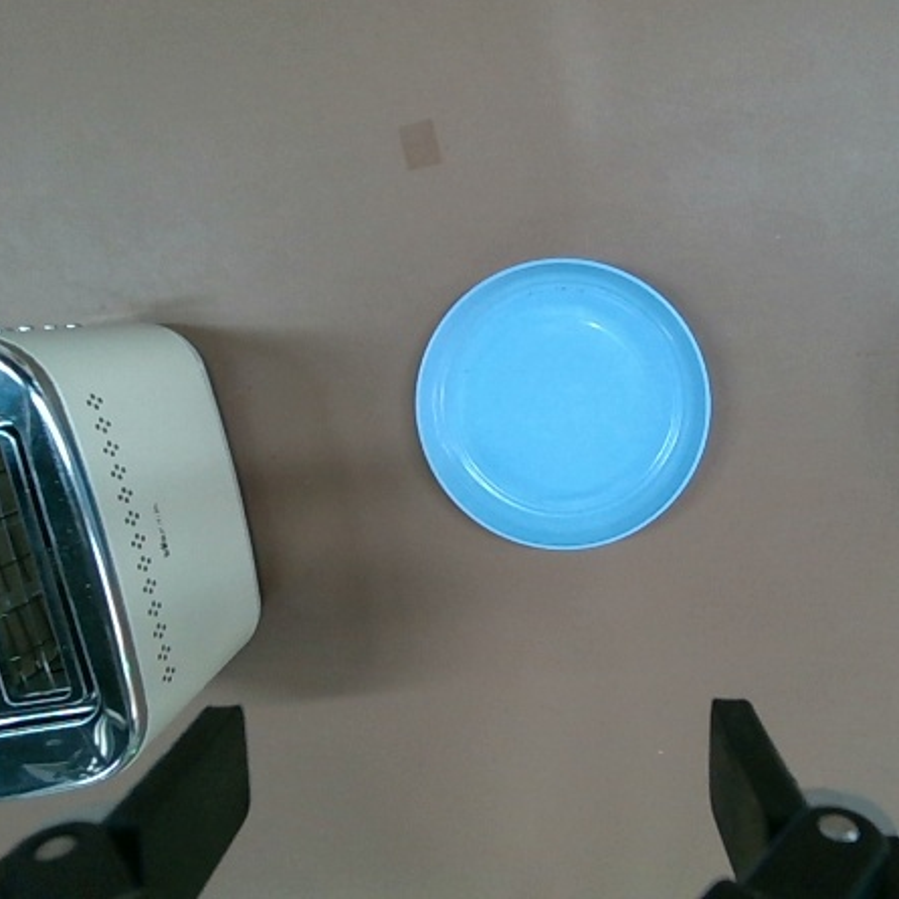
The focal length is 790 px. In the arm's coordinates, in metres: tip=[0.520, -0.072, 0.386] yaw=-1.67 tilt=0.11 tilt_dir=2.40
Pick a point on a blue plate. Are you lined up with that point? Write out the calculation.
Blue plate: at (564, 392)
Where the gripper would land: (555, 414)
Gap right in the image ≈ 0.006 m
Gap up in the image ≈ 0.016 m
Image right, in the arm's axes = (cos(yaw), sin(yaw)) = (cos(-1.67), sin(-1.67)) = (-0.099, -0.995)
Image up, in the arm's axes = (-sin(yaw), cos(yaw)) = (0.995, -0.099)
Move = gap right × image right + gap up × image up = 0.006 × (-0.099, -0.995) + 0.016 × (0.995, -0.099) = (0.015, -0.008) m
Goal = tip + move = (0.520, -0.072) + (0.015, -0.008) = (0.535, -0.080) m
Length of the move = √(0.015² + (-0.008)²) = 0.017 m
Lined up (within 0.02 m)? 0.017 < 0.02, so yes
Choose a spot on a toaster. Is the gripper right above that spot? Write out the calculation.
Toaster: at (63, 453)
Where the gripper would land: (555, 414)
Gap right in the image ≈ -0.239 m
Gap up in the image ≈ 0.011 m (measured parallel to the ground, though from here the point appears below the landing spot)
Image right, in the arm's axes = (cos(yaw), sin(yaw)) = (cos(-1.67), sin(-1.67)) = (-0.099, -0.995)
Image up, in the arm's axes = (-sin(yaw), cos(yaw)) = (0.995, -0.099)
Move = gap right × image right + gap up × image up = -0.239 × (-0.099, -0.995) + 0.011 × (0.995, -0.099) = (0.035, 0.237) m
Goal = tip + move = (0.520, -0.072) + (0.035, 0.237) = (0.555, 0.165) m
Length of the move = √(0.035² + 0.237²) = 0.240 m
Lined up (within 0.02 m)? 0.240 ≥ 0.02, so no
